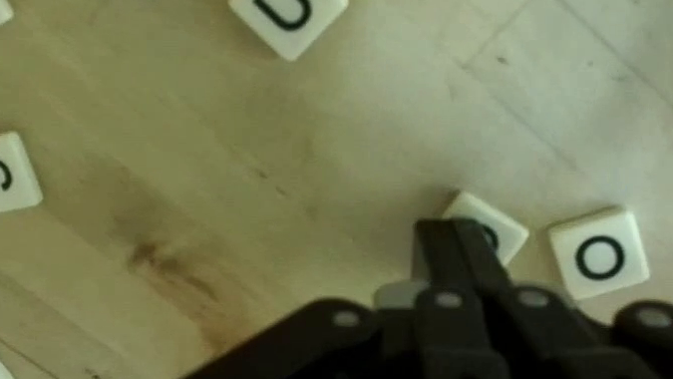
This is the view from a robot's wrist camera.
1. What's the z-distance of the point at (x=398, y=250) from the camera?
0.178 metres
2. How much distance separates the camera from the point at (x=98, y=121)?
0.171 metres
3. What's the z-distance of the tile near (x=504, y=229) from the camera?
0.173 metres
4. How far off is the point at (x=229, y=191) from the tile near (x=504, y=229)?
0.066 metres
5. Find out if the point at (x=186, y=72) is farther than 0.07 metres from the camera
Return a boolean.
True
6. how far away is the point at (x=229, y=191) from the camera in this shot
0.175 metres
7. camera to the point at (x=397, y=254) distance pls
0.179 metres
